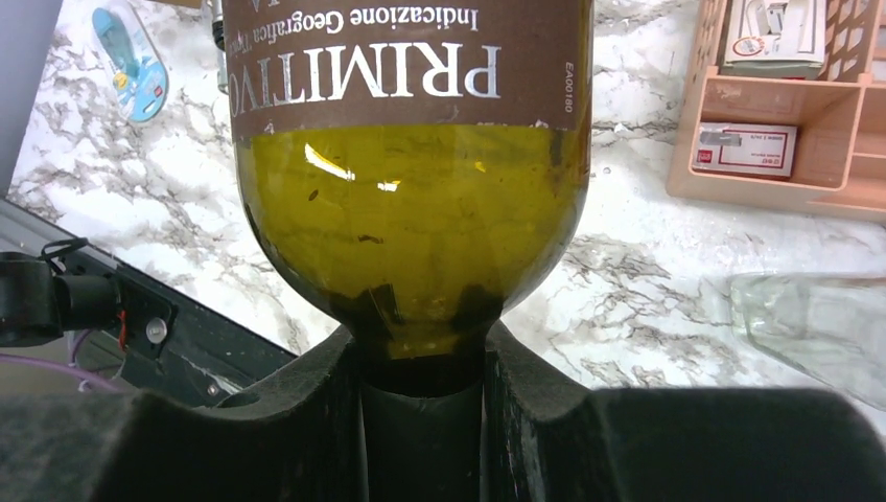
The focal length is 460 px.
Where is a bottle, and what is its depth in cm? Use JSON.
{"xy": [411, 109], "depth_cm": 7.6}
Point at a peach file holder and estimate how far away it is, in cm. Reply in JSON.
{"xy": [832, 105], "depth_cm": 28.5}
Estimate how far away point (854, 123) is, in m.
0.260
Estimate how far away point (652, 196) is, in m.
0.373
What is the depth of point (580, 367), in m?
0.386
